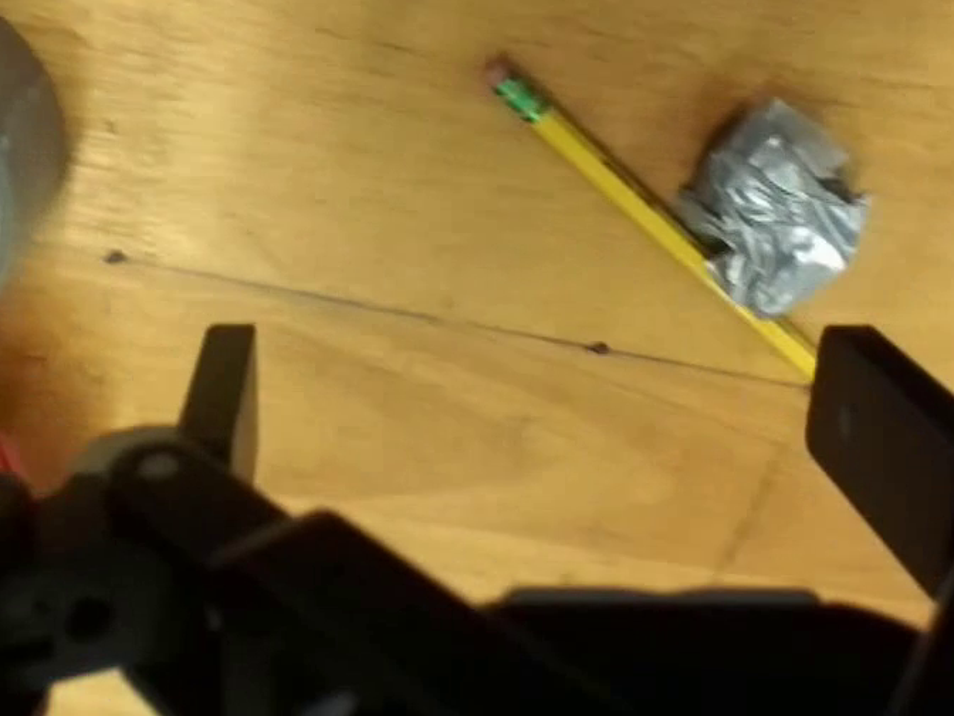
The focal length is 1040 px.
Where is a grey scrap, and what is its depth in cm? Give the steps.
Location: (770, 208)
Opposite edges: (721, 138), (828, 281)
Size in pixels = √((828 - 721)² + (281 - 138)²) = 179 px
True size ≈ 4.8 cm
Depth = focal length × true size / size in pixels = 1040 × 4.8 / 179 = 27.9 cm
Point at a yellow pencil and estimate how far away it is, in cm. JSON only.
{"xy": [618, 186], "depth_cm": 28.0}
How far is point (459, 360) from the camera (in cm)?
31.3
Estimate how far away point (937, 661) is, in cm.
7.7
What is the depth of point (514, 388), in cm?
31.7
